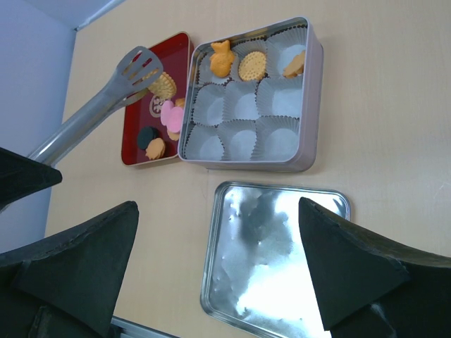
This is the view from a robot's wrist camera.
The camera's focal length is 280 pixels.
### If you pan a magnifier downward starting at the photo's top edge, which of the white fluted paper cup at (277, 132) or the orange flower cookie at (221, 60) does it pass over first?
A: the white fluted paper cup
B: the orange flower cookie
B

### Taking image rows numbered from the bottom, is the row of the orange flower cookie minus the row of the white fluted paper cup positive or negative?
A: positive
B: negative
A

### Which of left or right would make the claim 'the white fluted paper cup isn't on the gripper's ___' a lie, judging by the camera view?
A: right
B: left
A

